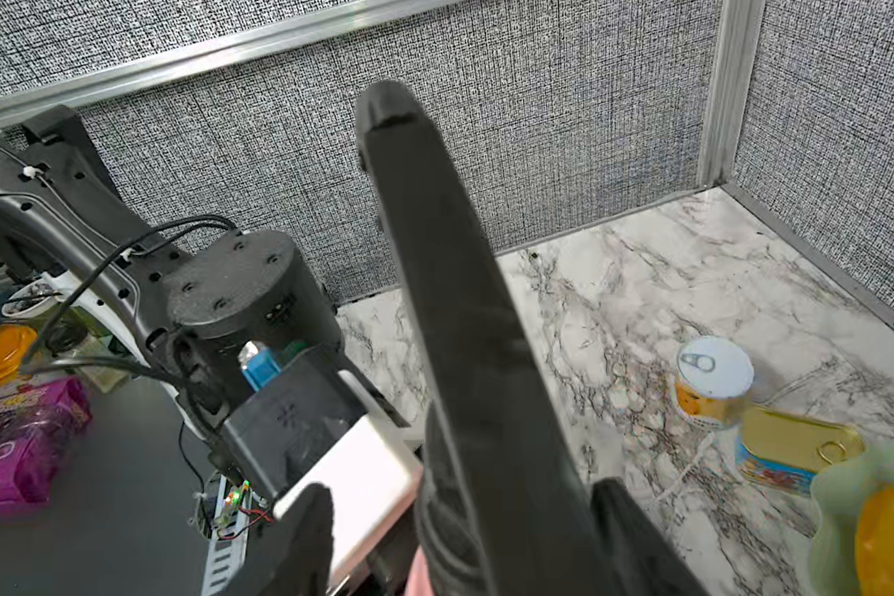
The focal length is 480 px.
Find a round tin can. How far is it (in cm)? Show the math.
Pixel: (713, 382)
Edges: (704, 421), (722, 337)
Size in pixels = √((722 - 704)² + (421 - 337)²) = 86 px
True size ≈ 8.9 cm
Depth = focal length × true size / size in pixels = 480 × 8.9 / 86 = 49.7 cm
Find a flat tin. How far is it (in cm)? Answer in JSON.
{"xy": [795, 443], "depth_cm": 45.5}
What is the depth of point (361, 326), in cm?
74.5
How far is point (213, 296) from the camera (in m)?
0.20
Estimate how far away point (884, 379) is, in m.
0.53
